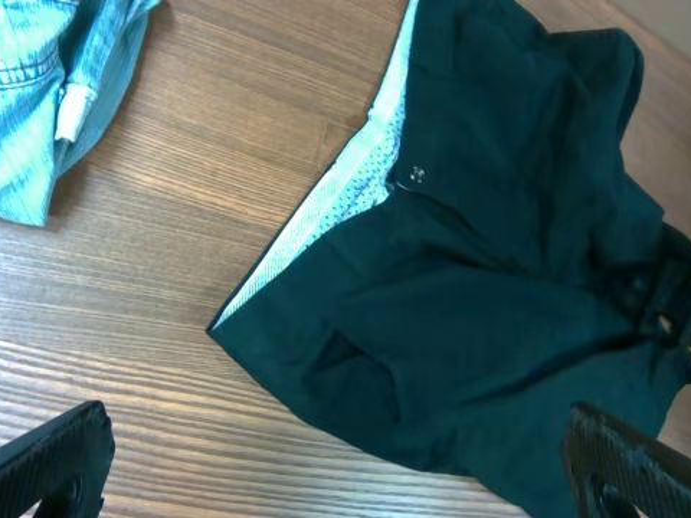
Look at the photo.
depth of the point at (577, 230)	471 millimetres
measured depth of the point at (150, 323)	323 millimetres
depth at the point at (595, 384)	477 millimetres
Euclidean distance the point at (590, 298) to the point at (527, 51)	257 millimetres
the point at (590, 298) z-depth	480 millimetres
